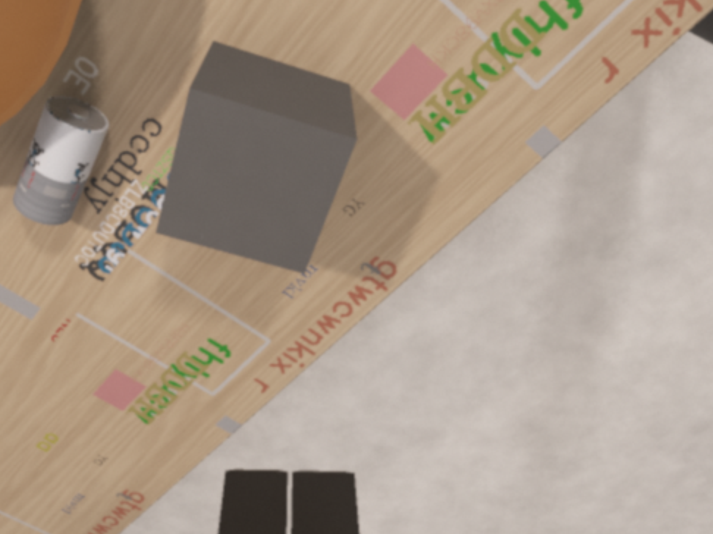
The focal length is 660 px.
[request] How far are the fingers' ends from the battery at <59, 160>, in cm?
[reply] About 18.1cm.
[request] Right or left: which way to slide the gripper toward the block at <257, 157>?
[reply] Left.
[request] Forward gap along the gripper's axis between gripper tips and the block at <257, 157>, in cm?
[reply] About 11.9cm.
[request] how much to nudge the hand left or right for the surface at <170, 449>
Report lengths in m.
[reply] 0.075m left.
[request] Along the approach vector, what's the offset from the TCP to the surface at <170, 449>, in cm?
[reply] About 17.6cm.
